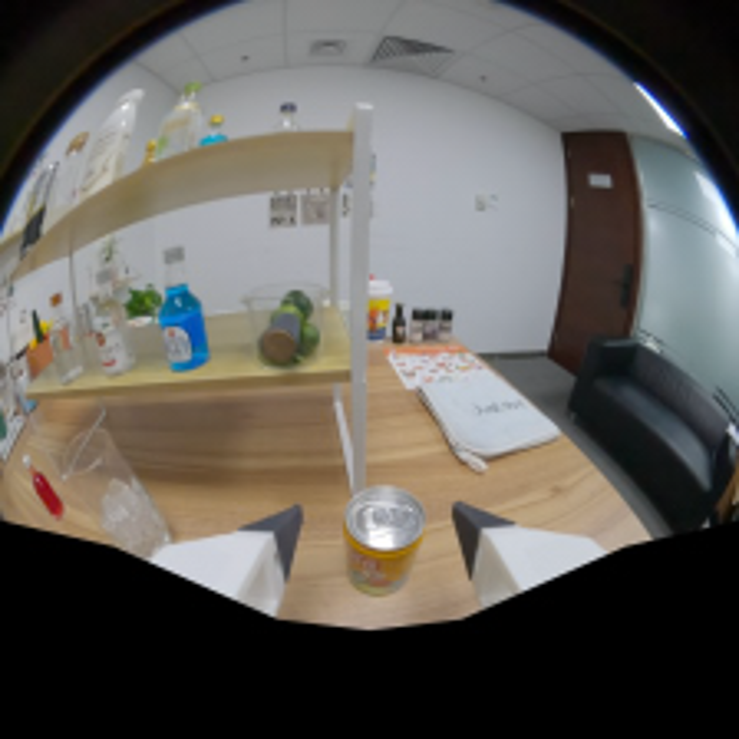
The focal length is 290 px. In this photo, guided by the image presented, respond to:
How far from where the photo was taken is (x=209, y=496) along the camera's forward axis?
27.0 cm

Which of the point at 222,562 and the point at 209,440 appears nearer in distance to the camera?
the point at 222,562

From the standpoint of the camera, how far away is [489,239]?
2017 millimetres

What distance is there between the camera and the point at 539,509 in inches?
10.25

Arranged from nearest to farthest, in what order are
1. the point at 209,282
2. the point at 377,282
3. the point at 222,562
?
the point at 222,562, the point at 377,282, the point at 209,282

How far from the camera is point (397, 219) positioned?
1.835 m

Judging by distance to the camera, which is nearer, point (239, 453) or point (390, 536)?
point (390, 536)

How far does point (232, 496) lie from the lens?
0.908 ft

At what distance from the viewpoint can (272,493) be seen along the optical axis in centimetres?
28.9

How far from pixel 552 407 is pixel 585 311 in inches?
43.11

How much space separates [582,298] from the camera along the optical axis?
2083 millimetres

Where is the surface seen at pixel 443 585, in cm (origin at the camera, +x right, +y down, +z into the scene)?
(6.5, 18.8, 19.5)

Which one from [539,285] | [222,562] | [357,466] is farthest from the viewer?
[539,285]

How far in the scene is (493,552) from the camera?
0.248 ft

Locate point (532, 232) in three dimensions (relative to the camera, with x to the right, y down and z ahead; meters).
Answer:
(1.454, -1.241, 2.046)

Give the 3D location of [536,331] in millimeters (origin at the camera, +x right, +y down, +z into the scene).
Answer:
(1654, -398, 2512)

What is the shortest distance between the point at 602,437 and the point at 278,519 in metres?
1.955

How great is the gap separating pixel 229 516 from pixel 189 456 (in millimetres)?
123

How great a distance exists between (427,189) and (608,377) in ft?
5.937

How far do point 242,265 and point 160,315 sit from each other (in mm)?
1857

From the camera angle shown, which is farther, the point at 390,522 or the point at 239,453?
the point at 239,453

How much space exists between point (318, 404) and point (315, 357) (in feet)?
0.812

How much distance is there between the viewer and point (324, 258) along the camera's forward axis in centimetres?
186.8
